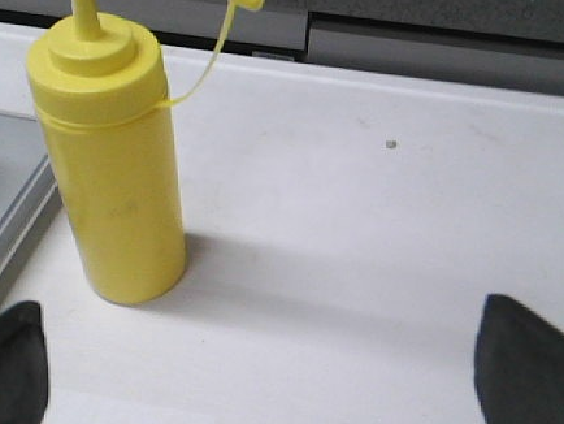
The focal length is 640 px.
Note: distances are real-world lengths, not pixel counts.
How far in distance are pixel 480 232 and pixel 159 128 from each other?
0.798ft

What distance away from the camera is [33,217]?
0.404 meters

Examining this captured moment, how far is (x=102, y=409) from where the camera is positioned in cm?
34.6

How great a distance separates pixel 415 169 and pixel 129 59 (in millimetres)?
263

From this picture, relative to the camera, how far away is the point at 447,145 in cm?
49.7

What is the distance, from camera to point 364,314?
39.3cm

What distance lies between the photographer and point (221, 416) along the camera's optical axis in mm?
346

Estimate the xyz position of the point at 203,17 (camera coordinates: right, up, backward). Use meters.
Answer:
(-0.069, 0.171, -0.554)

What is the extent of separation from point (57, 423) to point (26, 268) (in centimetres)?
10.7

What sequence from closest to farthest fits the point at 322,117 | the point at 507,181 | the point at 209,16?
the point at 507,181
the point at 322,117
the point at 209,16

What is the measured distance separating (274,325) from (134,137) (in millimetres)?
152

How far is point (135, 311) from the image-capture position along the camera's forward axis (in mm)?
385

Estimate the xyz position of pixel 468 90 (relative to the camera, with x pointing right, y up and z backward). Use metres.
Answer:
(0.158, 0.103, -0.544)

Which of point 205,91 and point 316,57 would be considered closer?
point 205,91

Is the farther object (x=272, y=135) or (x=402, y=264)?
(x=272, y=135)

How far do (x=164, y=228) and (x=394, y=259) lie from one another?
0.156 m

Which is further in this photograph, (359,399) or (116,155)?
(359,399)

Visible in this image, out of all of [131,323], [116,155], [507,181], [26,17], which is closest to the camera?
[116,155]

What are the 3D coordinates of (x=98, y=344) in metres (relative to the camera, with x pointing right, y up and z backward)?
(-0.105, -0.075, -0.370)

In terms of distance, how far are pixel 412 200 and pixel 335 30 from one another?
0.588 ft

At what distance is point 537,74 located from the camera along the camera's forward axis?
54.3cm

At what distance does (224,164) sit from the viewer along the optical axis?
1.554 feet

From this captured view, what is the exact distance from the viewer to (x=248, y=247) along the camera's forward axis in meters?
0.422
